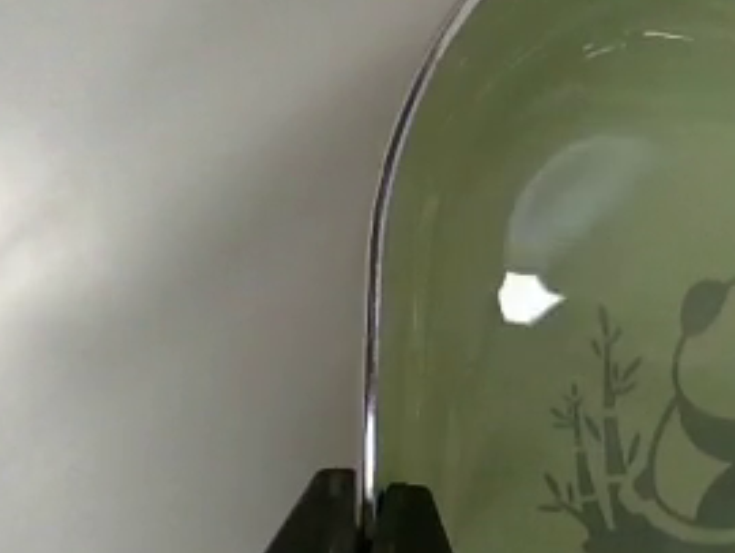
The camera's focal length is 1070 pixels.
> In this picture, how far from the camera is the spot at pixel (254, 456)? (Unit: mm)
It's 157 mm away.
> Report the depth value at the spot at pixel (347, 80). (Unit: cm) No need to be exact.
Somewhere near 15 cm.
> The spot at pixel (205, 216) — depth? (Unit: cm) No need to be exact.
It's about 15 cm away.
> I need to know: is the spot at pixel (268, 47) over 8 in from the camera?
No
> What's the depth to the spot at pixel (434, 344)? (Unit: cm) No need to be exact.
Somewhere near 16 cm.
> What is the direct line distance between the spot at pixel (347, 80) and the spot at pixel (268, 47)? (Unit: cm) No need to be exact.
~1 cm
